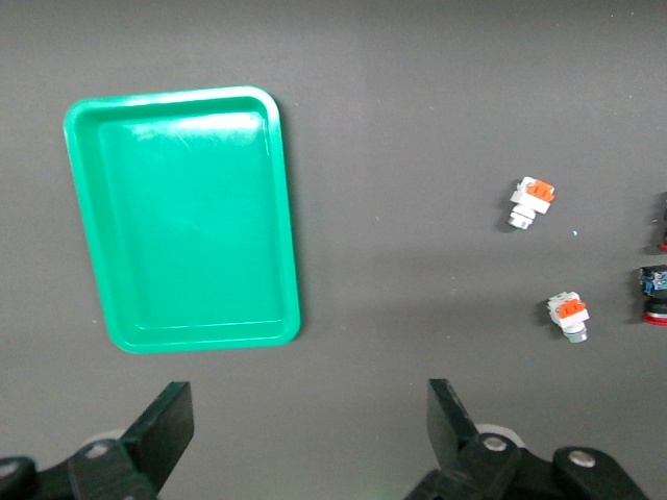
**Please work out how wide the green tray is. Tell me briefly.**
26.3 centimeters wide.

